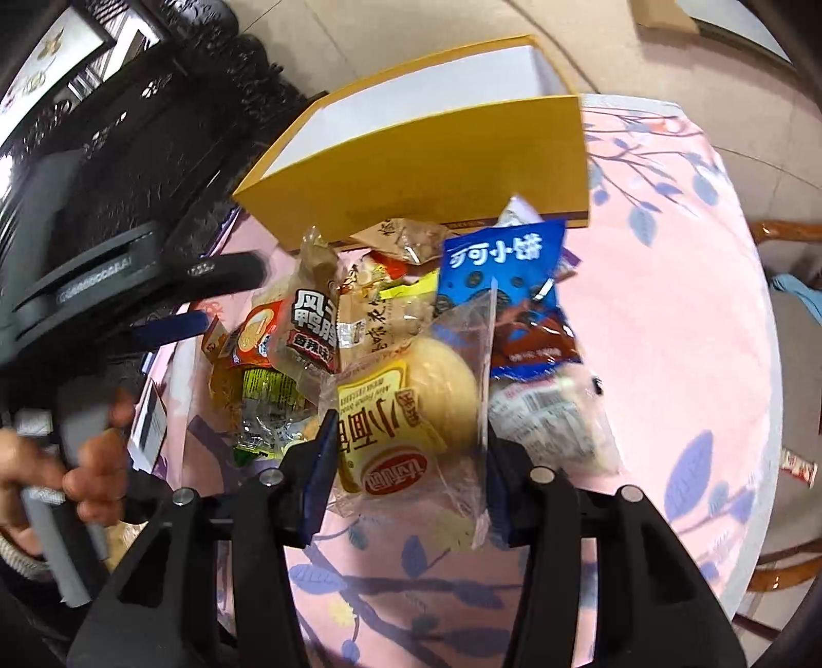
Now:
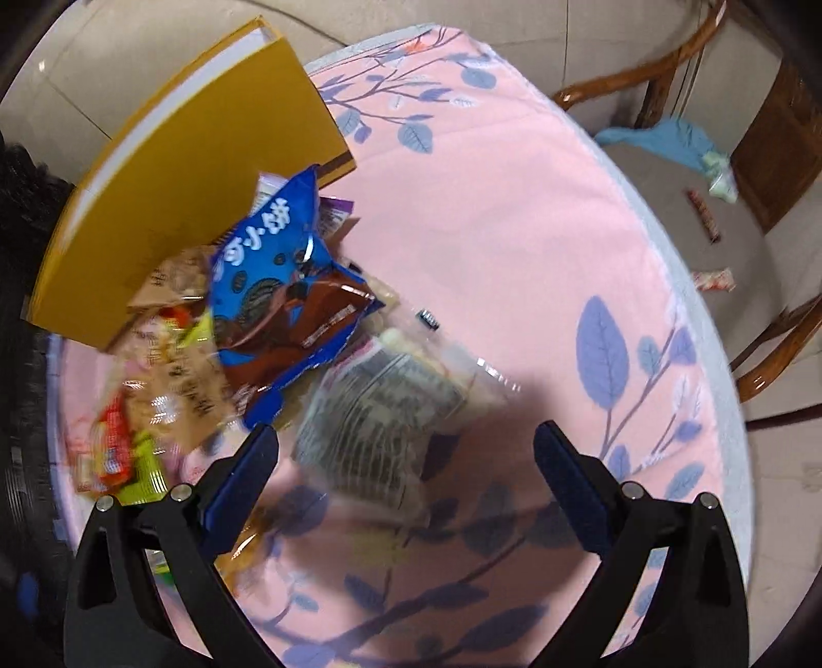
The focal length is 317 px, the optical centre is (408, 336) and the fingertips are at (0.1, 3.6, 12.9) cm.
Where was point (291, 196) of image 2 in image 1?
[545, 237]
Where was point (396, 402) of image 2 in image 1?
[554, 433]
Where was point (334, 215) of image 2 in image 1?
[561, 262]
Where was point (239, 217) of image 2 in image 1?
[479, 217]
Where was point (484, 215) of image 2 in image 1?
[669, 325]
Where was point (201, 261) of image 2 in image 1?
[436, 237]
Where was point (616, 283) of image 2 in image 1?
[728, 430]
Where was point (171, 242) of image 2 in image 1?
[410, 205]
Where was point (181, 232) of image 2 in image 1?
[424, 203]
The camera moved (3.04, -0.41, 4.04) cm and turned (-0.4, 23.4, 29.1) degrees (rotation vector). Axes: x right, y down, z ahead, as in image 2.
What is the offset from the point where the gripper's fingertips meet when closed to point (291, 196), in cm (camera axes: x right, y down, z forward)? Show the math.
Same point in image 1: (545, 237)
Lens distortion: too large to triangulate
Depth by eye: about 13.6 cm
Right of the camera: about -5.7 cm
Down from the camera: about -6.8 cm
Offset = (right, down, depth) - fingertips = (-5.7, -6.8, 13.6) - (0.1, 3.6, 12.9) = (-5.8, -10.4, 0.7) cm
Is that point where the fingertips would close? no
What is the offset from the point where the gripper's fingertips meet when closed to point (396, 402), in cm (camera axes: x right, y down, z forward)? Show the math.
Same point in image 1: (554, 433)
Lens distortion: too large to triangulate
Depth by eye: about 11.4 cm
Right of the camera = (x - centre x) * depth / focal length = (396 - 408) * 11.4 / 317 = -0.4 cm
Down from the camera = (y - centre y) * depth / focal length = (402 - 336) * 11.4 / 317 = 2.4 cm
Offset = (right, down, depth) - fingertips = (-0.4, 2.4, 11.4) - (0.1, 3.6, 12.9) = (-0.5, -1.2, -1.5) cm
Is that point where the fingertips would close? maybe
